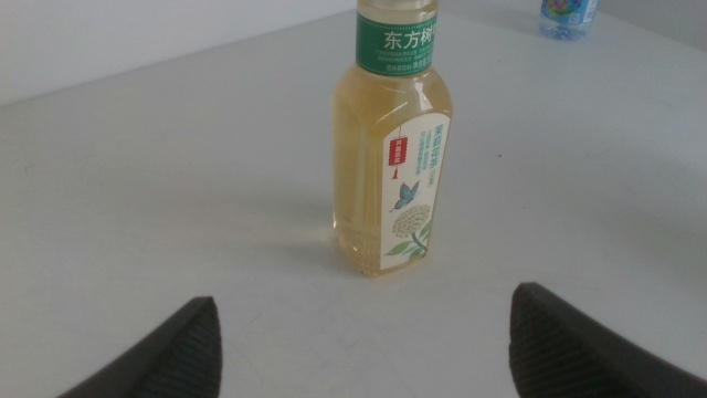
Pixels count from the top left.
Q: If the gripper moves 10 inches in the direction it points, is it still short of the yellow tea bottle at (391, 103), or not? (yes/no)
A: No
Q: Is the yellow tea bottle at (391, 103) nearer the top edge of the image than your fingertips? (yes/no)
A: Yes
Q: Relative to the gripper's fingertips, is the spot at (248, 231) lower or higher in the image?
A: Higher
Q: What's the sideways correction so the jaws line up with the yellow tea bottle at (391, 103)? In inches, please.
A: Right by 0.6 inches
